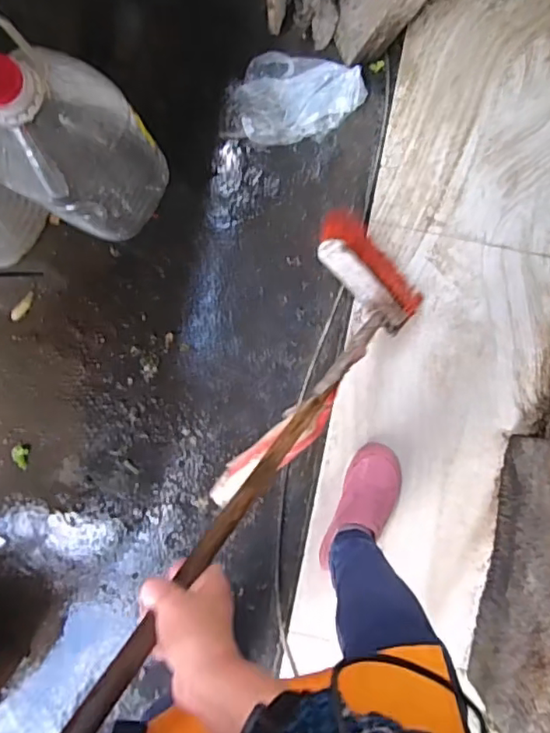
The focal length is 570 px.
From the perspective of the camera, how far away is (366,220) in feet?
3.56

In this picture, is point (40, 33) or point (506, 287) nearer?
point (40, 33)

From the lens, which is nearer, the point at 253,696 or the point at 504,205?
the point at 253,696

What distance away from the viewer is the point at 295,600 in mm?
1116

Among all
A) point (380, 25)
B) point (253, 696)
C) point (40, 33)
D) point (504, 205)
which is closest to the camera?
point (253, 696)

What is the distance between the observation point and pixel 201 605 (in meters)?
0.50

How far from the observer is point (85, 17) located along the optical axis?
88.2 cm

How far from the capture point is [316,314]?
3.637ft

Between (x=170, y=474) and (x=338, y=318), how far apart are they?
44.6 centimetres

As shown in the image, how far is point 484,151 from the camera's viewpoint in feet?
3.55

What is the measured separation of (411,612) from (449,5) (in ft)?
3.56

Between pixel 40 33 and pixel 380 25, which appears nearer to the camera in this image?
pixel 40 33

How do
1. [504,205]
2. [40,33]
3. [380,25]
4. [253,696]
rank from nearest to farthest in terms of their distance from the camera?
[253,696] < [40,33] < [380,25] < [504,205]

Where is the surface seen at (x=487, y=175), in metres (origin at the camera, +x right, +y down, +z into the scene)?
(0.412, -0.372, 1.083)

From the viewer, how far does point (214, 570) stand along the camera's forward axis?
20.96 inches

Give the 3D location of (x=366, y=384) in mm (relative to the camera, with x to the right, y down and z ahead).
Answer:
(172, 30, 1097)

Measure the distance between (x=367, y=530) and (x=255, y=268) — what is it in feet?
1.71

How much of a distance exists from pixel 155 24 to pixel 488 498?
44.66 inches

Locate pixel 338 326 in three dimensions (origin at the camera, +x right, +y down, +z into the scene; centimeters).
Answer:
(12.3, -8.0, 110.4)

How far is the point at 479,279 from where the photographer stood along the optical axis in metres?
1.09

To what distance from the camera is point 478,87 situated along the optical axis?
3.554ft

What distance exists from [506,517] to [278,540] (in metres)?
0.42

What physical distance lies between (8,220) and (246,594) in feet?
2.78
